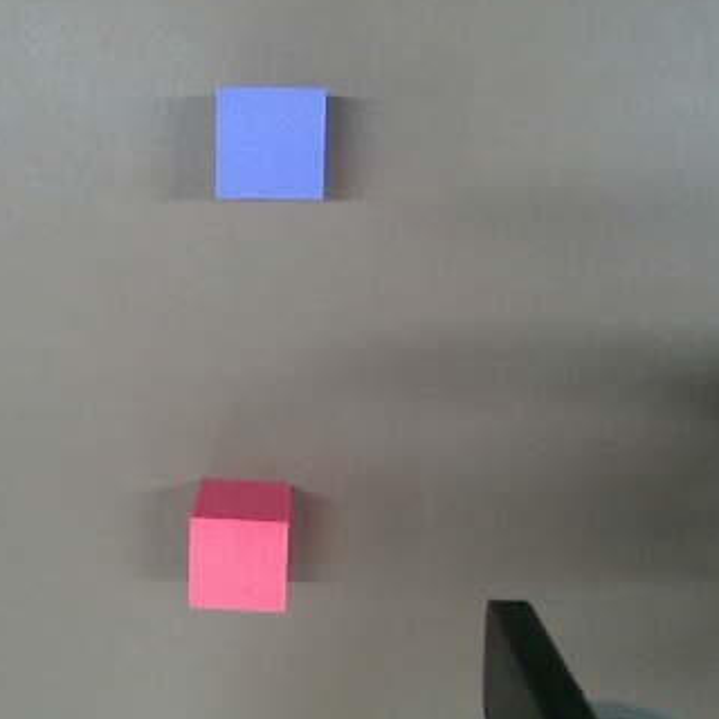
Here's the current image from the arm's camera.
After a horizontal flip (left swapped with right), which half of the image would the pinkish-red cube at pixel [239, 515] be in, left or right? Right
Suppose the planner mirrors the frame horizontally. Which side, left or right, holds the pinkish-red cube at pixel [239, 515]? Right
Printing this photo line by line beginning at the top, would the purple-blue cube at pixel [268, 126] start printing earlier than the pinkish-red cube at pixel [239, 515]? Yes
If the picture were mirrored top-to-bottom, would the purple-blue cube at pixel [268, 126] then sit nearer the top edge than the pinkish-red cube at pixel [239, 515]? No
